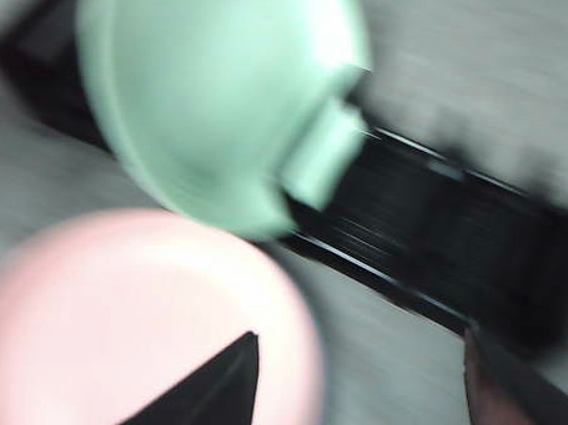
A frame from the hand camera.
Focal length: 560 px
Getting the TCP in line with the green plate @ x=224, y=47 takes 8.5 cm to the left and 4.2 cm up.
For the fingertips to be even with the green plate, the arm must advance 25.8 cm.
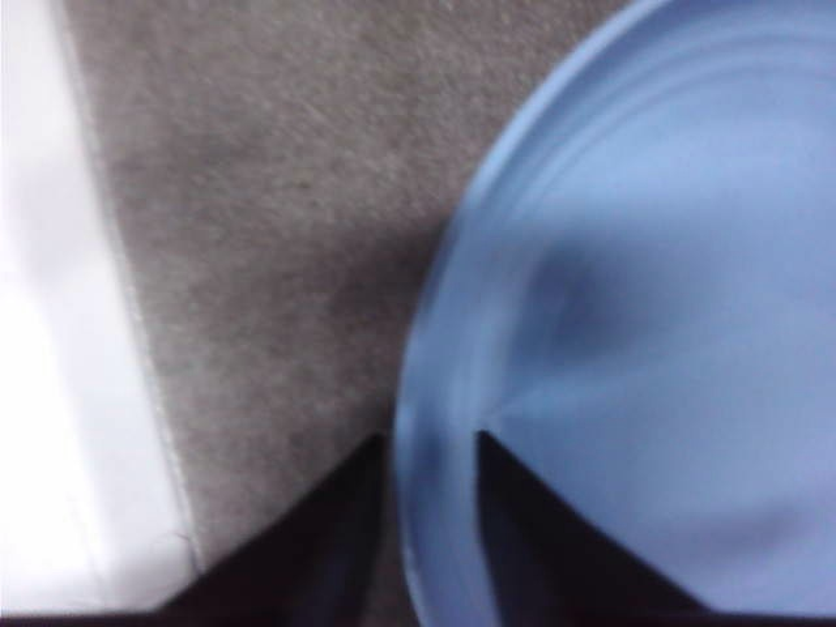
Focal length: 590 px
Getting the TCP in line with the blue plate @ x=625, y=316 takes 4.2 cm to the right and 2.4 cm up.
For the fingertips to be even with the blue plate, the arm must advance 1.6 cm.
